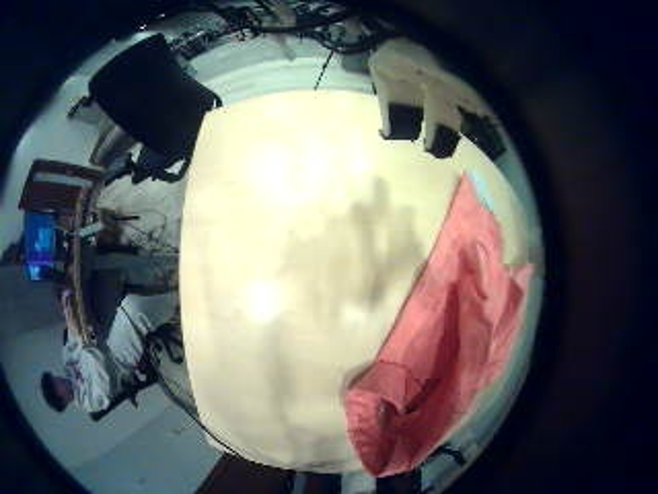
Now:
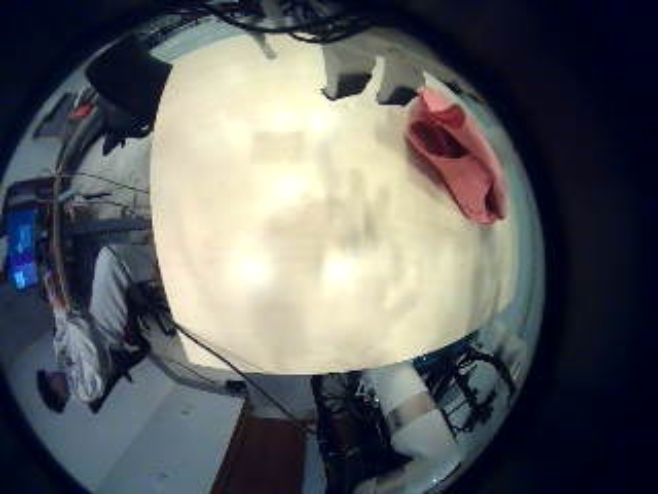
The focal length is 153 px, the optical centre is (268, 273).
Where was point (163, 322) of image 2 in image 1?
[173, 350]
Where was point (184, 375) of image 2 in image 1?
[180, 396]
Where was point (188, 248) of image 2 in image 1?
[222, 404]
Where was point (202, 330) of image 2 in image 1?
[225, 438]
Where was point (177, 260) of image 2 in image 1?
[212, 405]
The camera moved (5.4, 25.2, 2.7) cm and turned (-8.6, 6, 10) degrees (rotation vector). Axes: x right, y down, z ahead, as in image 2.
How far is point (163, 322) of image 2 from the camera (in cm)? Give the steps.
Same point in image 1: (173, 350)
Lens distortion: too large to triangulate
Estimated depth ≈ 118.6 cm
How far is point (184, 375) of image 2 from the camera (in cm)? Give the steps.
Same point in image 1: (180, 396)
Lens distortion: too large to triangulate
Estimated depth ≈ 137.9 cm
